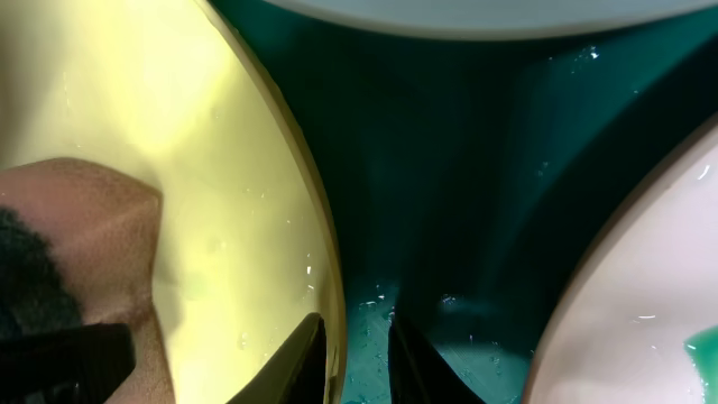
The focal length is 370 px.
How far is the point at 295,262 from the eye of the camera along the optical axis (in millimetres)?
97

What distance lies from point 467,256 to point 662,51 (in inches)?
2.13

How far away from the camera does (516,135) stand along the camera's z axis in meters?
0.076

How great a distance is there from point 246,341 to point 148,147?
0.063m

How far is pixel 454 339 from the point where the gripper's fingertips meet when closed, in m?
0.027

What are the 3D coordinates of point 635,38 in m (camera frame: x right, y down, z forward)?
(0.050, -0.029, 0.064)

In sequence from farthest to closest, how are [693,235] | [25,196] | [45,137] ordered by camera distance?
[45,137]
[25,196]
[693,235]

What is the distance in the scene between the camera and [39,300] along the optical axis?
92mm

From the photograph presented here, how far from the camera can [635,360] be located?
0.079 m

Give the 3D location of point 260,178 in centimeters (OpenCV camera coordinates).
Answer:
(-2.4, -0.5, 9.2)

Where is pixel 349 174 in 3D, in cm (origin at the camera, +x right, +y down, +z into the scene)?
(-0.2, -0.6, 8.9)

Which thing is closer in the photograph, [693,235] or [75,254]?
[693,235]

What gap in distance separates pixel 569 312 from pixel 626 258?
0.62 inches

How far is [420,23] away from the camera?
0.074 metres

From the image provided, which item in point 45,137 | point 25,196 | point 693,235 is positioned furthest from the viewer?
point 45,137

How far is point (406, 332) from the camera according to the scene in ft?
0.264

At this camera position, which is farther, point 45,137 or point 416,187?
point 45,137

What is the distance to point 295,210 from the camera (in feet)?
0.303

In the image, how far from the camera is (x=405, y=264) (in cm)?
9.3

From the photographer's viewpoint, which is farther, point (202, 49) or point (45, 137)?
point (45, 137)

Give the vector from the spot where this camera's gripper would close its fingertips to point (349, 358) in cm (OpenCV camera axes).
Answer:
(-0.2, 1.2, 1.2)

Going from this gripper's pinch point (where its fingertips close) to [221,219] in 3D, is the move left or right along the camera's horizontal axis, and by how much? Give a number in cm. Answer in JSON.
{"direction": "left", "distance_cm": 3.6}

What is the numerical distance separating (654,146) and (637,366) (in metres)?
0.048

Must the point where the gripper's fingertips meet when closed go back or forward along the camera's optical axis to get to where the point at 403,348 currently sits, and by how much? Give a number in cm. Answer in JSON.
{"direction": "back", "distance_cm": 2.0}

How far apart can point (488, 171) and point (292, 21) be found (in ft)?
0.179

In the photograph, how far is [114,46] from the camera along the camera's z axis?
0.091 m

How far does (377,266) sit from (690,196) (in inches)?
2.55
